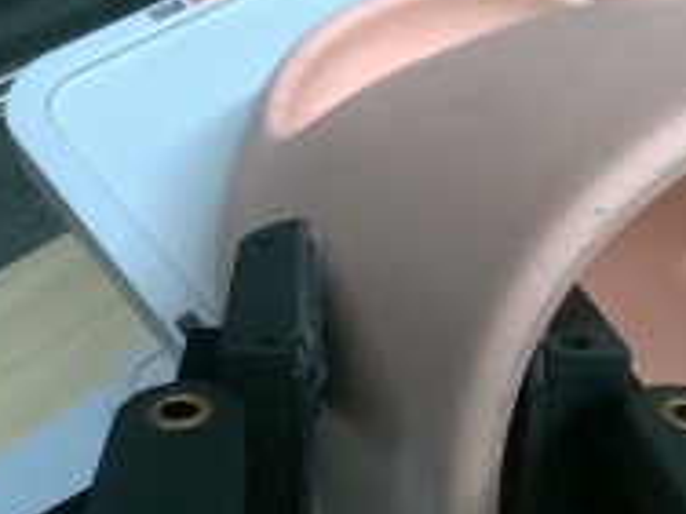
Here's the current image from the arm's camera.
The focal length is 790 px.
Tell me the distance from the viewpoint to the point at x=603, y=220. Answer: 76 mm.
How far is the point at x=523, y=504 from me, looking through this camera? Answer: 80 mm.
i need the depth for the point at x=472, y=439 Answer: 75 mm.
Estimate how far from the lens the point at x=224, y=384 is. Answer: 77 mm.
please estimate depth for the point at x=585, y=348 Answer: 78 mm.
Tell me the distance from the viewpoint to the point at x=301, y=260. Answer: 96 mm.
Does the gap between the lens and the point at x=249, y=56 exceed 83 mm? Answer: Yes.
